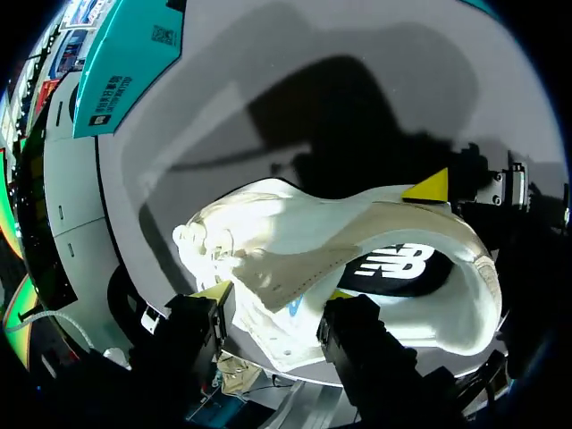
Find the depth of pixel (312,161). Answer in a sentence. Measured from the camera, pixel (312,161) is 16.1 centimetres away.
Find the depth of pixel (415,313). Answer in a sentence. Measured from the camera, pixel (415,313) is 8.8 centimetres away.
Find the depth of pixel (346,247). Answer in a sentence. Measured from the camera, pixel (346,247) is 7.7 centimetres away.
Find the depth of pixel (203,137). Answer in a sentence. Measured from the camera, pixel (203,137) is 20.5 centimetres away.
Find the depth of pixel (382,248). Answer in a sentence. Measured from the camera, pixel (382,248) is 11.8 centimetres away.
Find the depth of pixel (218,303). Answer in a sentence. Measured from the camera, pixel (218,303) is 8.3 centimetres away.
